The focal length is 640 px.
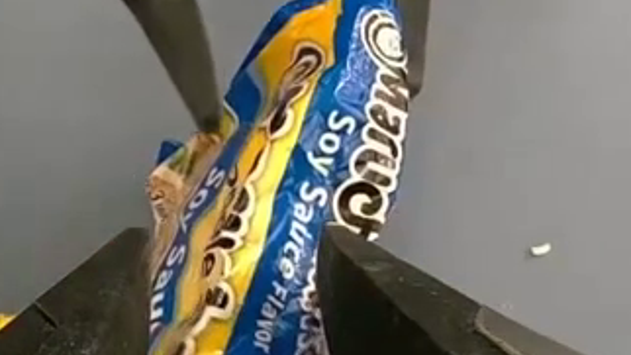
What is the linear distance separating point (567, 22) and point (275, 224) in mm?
190

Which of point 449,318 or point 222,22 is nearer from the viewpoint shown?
point 449,318

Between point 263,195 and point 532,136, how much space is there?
146 millimetres

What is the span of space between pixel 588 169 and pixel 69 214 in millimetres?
179

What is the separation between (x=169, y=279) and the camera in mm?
123

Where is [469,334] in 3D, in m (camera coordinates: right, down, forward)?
(0.016, 0.017, 0.076)

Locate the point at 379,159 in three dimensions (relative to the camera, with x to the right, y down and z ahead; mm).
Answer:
(12, -4, 133)

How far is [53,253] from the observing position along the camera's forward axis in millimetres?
214

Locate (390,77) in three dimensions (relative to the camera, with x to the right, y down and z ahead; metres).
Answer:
(0.015, -0.021, 0.141)

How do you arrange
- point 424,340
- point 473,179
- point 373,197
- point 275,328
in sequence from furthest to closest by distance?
point 473,179, point 373,197, point 275,328, point 424,340

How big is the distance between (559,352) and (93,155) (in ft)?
0.632

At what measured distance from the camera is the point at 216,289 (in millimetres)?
113

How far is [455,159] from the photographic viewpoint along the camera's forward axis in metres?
0.236

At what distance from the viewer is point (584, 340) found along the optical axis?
0.698ft

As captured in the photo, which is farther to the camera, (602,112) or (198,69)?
(602,112)

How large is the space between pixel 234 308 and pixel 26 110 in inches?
6.68

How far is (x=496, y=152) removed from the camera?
23.9cm

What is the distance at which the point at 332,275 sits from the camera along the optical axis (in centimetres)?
10.4

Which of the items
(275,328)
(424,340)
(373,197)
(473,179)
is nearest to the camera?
(424,340)

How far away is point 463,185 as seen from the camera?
23.2 cm

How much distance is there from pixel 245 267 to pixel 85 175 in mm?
135

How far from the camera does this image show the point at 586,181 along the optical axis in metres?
0.235

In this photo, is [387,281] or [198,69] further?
[198,69]
